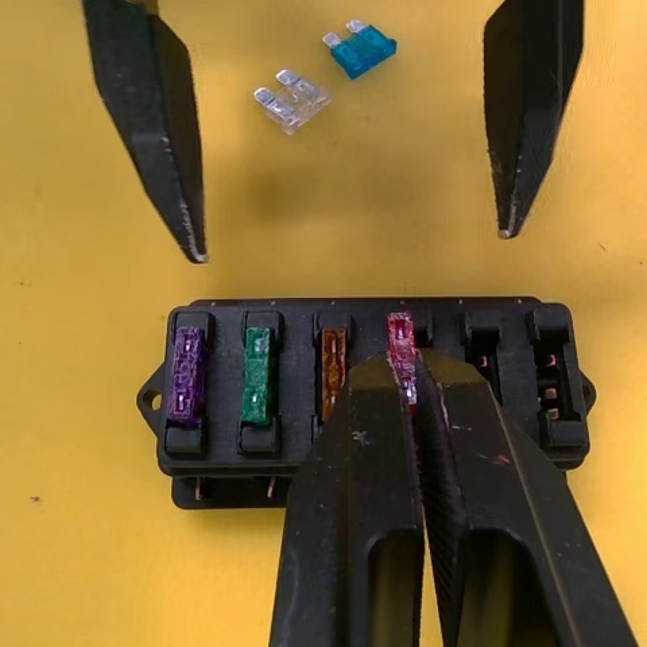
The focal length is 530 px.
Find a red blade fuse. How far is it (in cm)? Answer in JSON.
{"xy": [401, 326], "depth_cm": 10.9}
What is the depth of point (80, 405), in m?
0.134
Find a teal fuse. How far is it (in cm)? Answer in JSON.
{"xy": [367, 47], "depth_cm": 16.7}
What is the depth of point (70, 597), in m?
0.122
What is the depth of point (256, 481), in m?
0.122
